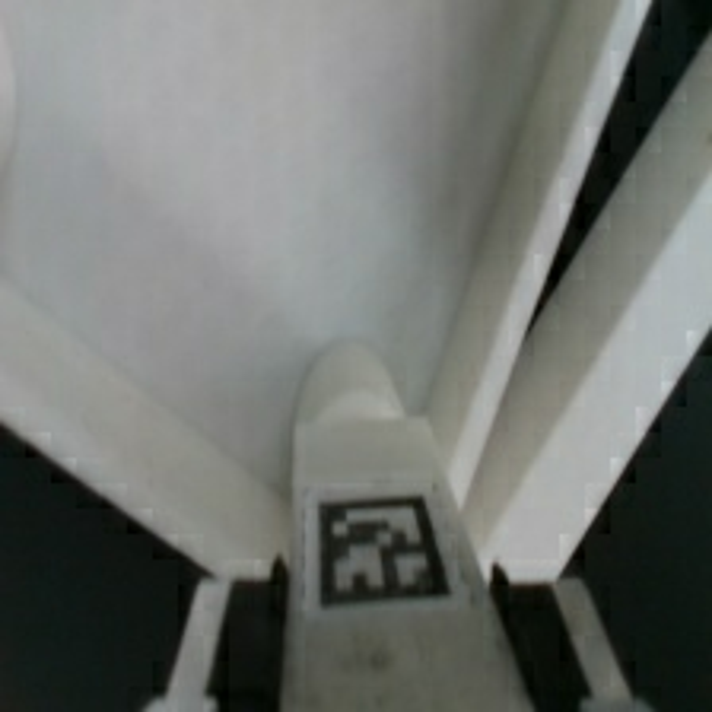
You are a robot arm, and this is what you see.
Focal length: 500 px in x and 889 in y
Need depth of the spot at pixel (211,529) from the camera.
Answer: roughly 12.9 cm
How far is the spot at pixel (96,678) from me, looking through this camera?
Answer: roughly 15.6 cm
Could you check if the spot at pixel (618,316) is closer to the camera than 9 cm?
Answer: nope
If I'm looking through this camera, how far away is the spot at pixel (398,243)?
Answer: roughly 14.2 cm
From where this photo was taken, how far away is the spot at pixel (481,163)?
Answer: roughly 14.1 cm
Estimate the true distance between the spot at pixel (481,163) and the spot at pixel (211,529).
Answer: roughly 9.2 cm
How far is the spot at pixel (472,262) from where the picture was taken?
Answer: roughly 14.5 cm
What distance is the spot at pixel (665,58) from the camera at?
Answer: roughly 14.2 cm
